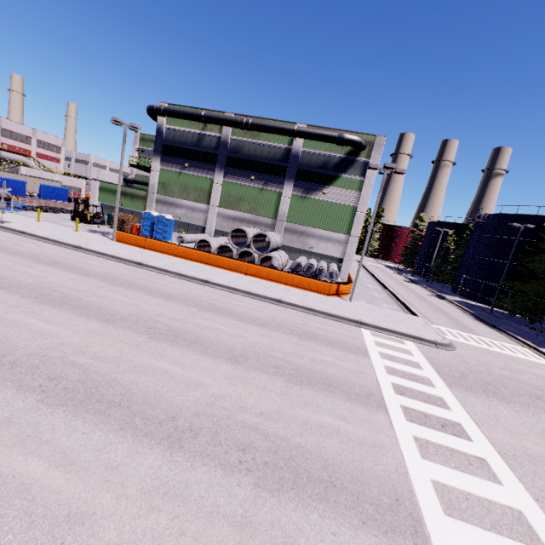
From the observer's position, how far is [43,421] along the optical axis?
552 cm

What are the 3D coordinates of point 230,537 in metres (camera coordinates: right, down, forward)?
(-0.65, 4.12, 4.23)

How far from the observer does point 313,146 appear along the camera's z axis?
1113 inches

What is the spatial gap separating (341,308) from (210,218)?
19.7m

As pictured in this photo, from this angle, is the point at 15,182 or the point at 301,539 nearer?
the point at 301,539

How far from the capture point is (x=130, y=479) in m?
4.76

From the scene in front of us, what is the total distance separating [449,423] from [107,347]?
1089 cm

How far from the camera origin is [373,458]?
641cm

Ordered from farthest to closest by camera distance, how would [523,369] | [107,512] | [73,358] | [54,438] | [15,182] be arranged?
[15,182] > [523,369] > [73,358] > [54,438] > [107,512]

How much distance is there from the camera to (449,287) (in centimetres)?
4991

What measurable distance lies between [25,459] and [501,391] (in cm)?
1566

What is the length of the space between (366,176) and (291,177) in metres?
7.61

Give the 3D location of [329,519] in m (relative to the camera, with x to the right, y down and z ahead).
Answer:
(1.00, 4.37, 4.82)

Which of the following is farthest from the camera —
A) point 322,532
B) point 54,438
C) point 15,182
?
point 15,182

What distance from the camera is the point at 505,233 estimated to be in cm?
3556

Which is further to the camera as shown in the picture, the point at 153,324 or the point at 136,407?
the point at 153,324

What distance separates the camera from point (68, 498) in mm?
4281

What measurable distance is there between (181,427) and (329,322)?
35.8 ft

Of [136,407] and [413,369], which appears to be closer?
[136,407]

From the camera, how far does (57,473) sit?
4602 millimetres

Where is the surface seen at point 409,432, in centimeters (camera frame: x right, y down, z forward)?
(382, 447, 762)

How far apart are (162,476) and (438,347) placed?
49.8 ft

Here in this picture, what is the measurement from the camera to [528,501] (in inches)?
242
